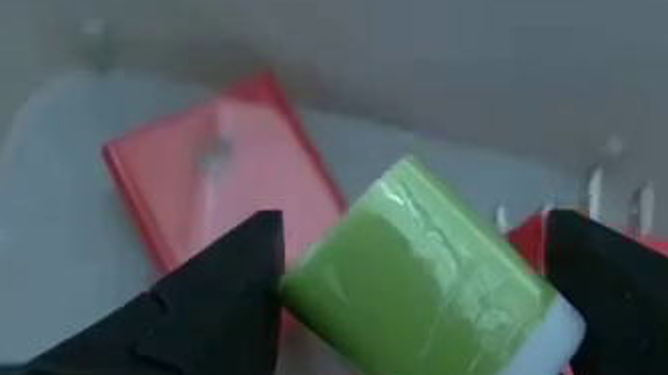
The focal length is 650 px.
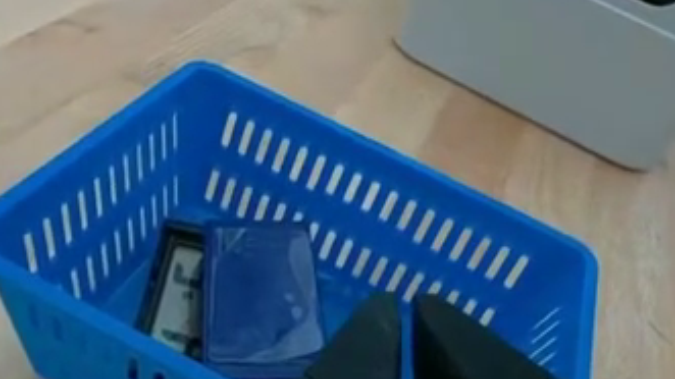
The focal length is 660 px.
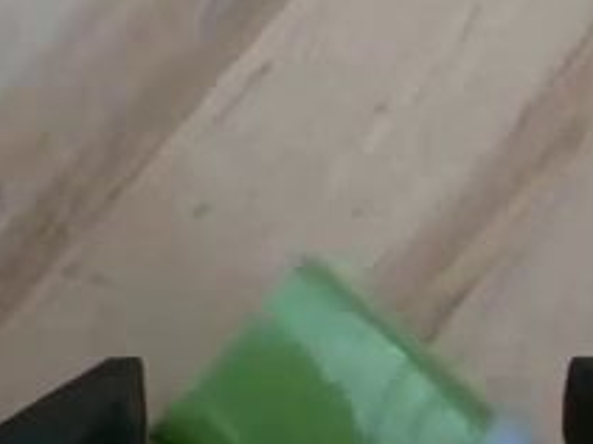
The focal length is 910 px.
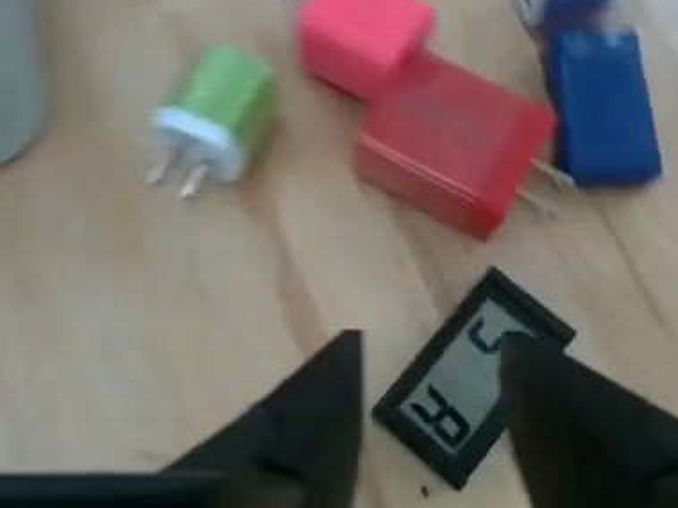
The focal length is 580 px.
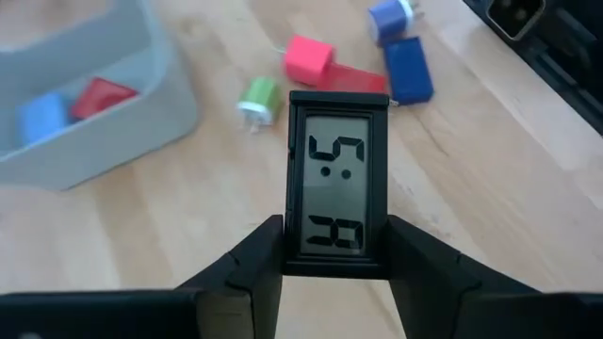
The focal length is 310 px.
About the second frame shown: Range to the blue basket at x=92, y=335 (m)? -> 0.159 metres
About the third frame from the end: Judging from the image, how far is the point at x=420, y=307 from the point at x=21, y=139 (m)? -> 0.059 metres
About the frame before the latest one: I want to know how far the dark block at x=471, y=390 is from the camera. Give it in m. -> 0.184 metres
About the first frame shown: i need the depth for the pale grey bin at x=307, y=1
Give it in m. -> 0.152 metres
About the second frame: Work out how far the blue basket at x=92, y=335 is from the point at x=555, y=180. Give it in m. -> 0.280 metres
